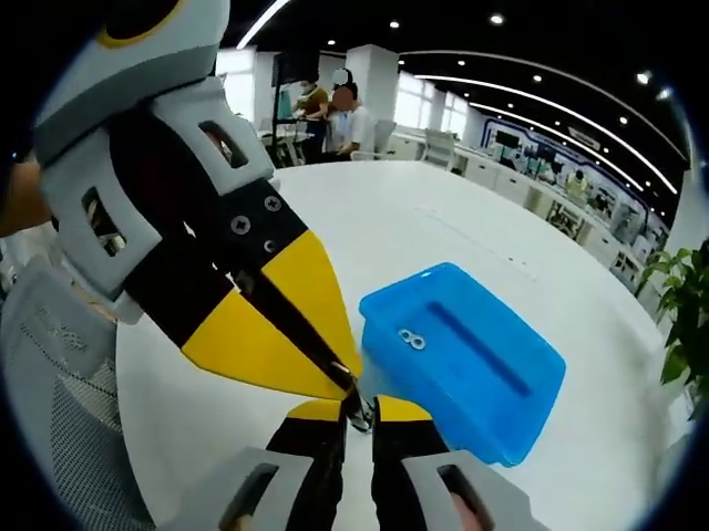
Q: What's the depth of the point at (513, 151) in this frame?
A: 3260 millimeters
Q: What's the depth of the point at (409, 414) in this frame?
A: 81 millimeters
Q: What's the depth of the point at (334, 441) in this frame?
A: 63 millimeters
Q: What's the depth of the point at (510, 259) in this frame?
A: 376 millimeters
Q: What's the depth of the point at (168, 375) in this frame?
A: 149 millimeters
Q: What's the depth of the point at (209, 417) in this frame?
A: 134 millimeters
